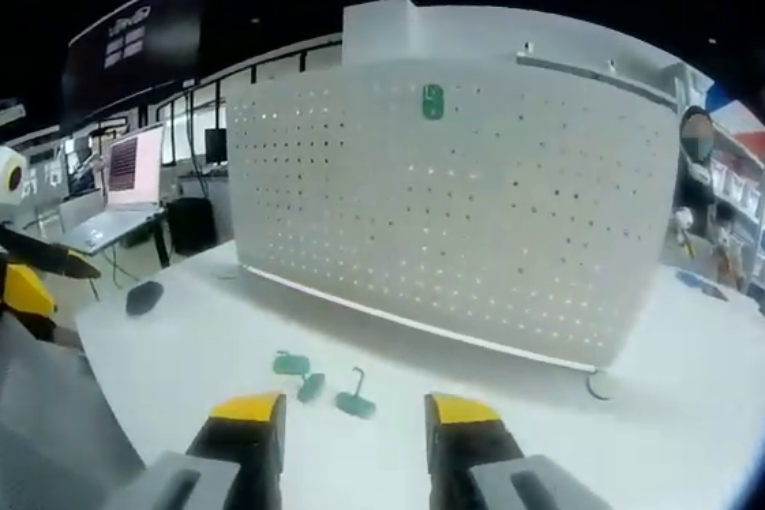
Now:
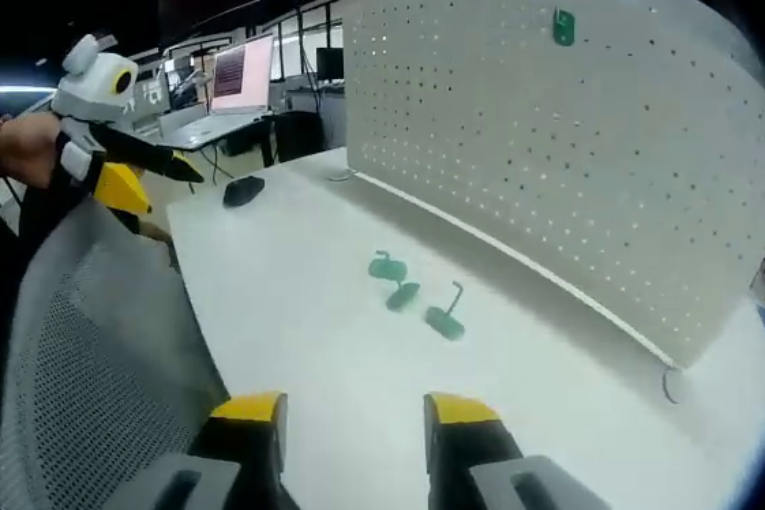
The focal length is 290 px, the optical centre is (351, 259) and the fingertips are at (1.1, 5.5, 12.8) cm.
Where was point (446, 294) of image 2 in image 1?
[350, 379]
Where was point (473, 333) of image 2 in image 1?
[385, 408]
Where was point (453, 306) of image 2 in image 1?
[359, 389]
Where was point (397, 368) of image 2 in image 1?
[321, 456]
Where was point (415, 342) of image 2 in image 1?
[331, 429]
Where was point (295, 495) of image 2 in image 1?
out of view
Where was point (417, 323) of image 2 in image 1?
[329, 411]
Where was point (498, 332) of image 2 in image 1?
[409, 400]
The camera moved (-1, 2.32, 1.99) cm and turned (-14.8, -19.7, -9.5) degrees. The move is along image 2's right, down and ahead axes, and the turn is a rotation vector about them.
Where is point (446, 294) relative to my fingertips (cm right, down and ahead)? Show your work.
In image 1: (350, 379)
Lens distortion: too large to triangulate
Estimated depth ≈ 31.4 cm
Right of the camera ≈ 10.7 cm
Down from the camera ≈ 4.0 cm
From the fingertips = (right, down, depth) - fingertips = (10.7, 4.0, 31.4) - (1.1, 5.5, 12.8) = (9.6, -1.5, 18.6) cm
Would the fingertips close on that exact spot? no
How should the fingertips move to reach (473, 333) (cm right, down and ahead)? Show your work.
In image 1: (385, 408)
Lens distortion: too large to triangulate
Estimated depth ≈ 26.8 cm
Right of the camera ≈ 12.4 cm
Down from the camera ≈ 7.5 cm
From the fingertips = (right, down, depth) - fingertips = (12.4, 7.5, 26.8) - (1.1, 5.5, 12.8) = (11.3, 2.0, 14.0) cm
Would the fingertips close on that exact spot? no
